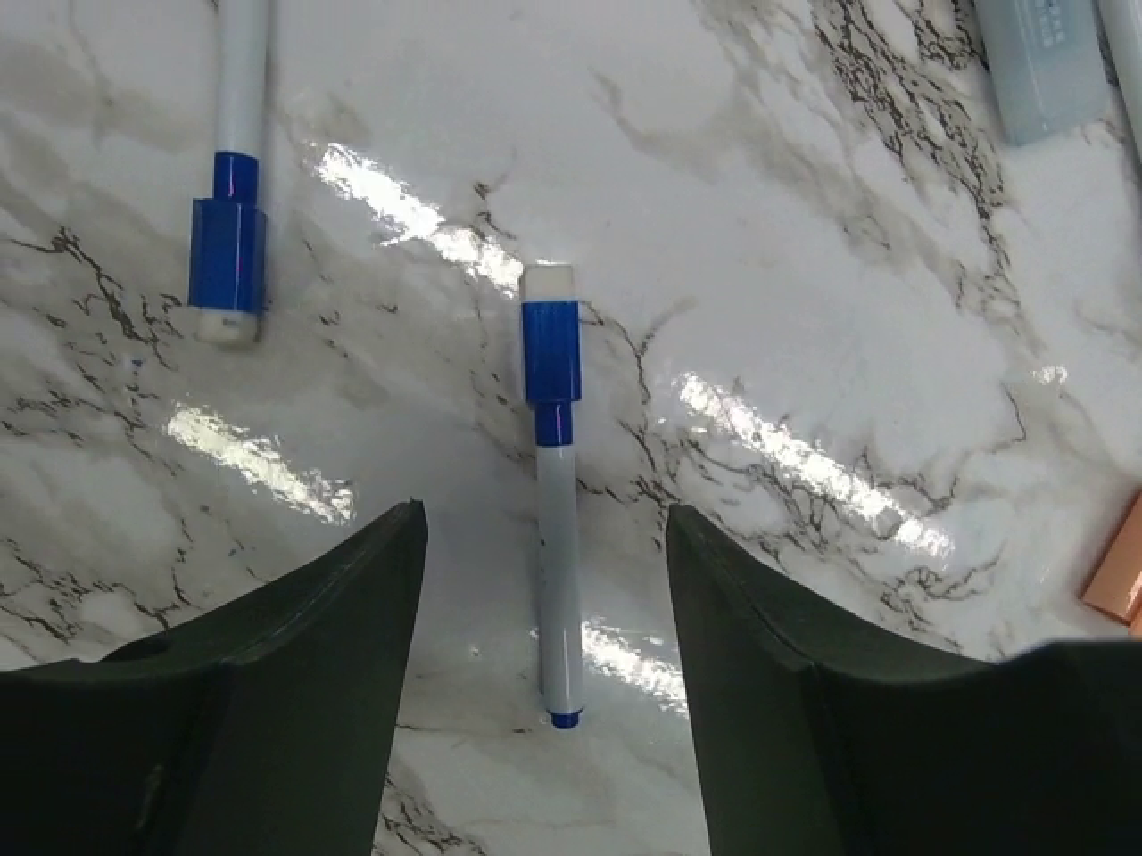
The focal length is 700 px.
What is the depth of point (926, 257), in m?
0.18
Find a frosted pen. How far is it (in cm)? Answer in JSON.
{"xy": [554, 375], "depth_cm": 15.8}
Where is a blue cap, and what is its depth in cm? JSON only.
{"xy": [227, 232], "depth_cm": 14.4}
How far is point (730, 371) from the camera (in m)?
0.18
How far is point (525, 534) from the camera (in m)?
0.17
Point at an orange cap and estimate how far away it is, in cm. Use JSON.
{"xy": [1112, 592], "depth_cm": 18.8}
